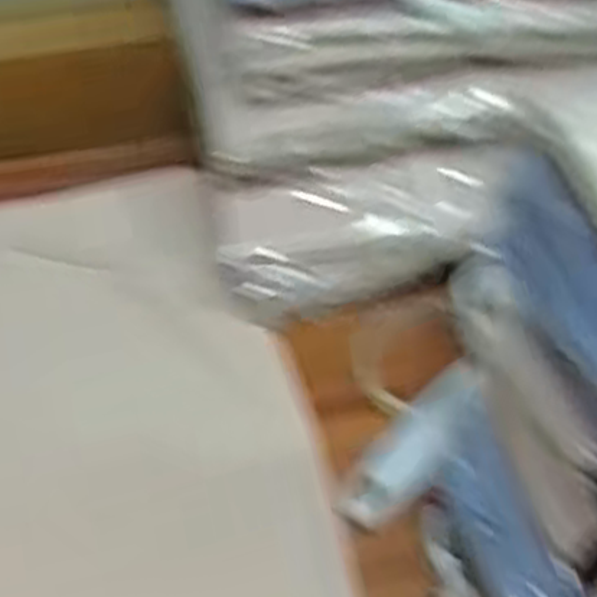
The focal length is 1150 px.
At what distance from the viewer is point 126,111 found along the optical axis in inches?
31.04

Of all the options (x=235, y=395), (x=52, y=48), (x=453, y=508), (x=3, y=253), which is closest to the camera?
(x=453, y=508)

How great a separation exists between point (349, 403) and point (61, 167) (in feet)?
0.966

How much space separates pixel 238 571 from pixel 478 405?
0.149m

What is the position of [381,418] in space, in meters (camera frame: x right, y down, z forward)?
(0.046, 0.066, 0.644)

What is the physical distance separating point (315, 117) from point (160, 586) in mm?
270

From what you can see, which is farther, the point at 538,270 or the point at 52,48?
the point at 52,48

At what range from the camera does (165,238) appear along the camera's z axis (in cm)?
70.9

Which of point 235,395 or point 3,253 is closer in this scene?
point 235,395

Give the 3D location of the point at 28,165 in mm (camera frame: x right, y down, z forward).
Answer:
(-191, -94, 805)

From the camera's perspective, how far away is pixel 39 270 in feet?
2.374

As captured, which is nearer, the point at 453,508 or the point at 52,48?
the point at 453,508

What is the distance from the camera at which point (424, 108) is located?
0.675 metres

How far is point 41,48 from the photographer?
0.804 metres

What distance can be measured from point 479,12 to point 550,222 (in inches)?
10.43

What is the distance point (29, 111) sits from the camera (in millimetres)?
780

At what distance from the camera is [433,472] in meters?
0.600

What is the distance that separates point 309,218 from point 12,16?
28.6cm

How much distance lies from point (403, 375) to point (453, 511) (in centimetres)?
9.2

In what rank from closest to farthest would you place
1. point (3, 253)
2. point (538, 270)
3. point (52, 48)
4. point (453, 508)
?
point (538, 270), point (453, 508), point (3, 253), point (52, 48)

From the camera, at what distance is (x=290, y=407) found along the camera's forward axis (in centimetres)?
65.1

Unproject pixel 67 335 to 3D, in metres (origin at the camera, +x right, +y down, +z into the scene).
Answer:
(-0.138, 0.022, 0.688)

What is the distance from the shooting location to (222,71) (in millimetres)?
649
